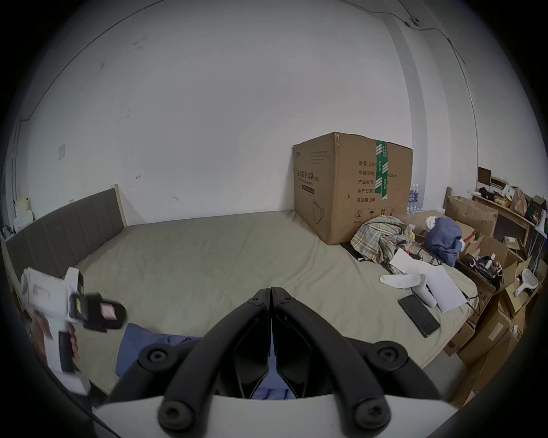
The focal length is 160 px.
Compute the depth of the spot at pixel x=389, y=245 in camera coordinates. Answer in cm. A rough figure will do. Roughly 51 cm.
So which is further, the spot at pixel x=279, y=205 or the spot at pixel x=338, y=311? Probably the spot at pixel x=279, y=205.
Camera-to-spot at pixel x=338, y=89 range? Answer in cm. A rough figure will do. That's 96 cm.
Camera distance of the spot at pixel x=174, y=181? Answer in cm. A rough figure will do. 105 cm from the camera.
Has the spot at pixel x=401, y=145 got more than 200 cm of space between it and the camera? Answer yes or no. no
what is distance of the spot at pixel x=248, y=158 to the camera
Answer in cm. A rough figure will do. Approximately 109 cm.
